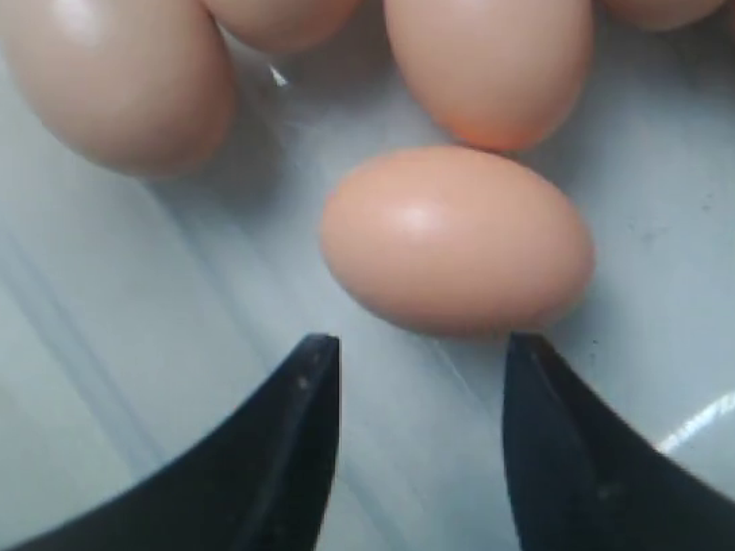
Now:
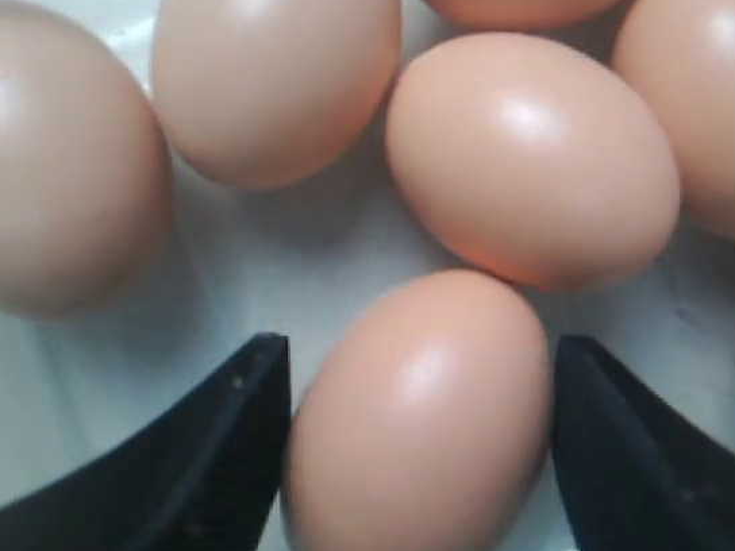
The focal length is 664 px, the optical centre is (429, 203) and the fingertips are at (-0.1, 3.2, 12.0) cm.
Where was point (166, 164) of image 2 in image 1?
[216, 36]
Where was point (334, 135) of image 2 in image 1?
out of view
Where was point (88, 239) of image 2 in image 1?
[171, 102]
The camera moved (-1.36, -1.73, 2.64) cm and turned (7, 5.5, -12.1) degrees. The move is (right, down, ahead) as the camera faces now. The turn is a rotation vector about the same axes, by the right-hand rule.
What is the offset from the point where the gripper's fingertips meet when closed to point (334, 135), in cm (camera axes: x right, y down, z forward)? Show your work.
Same point in image 1: out of view, so can't triangulate
Depth ≈ 11.4 cm
Right of the camera = (x - centre x) * depth / focal length = (334 - 429) * 11.4 / 664 = -1.6 cm
Down from the camera = (y - centre y) * depth / focal length = (135 - 203) * 11.4 / 664 = -1.2 cm
From the fingertips = (right, down, depth) - fingertips = (-1.6, -1.2, 11.4) - (-0.1, 3.2, 12.0) = (-1.5, -4.4, -0.6) cm
Between the fingers? no
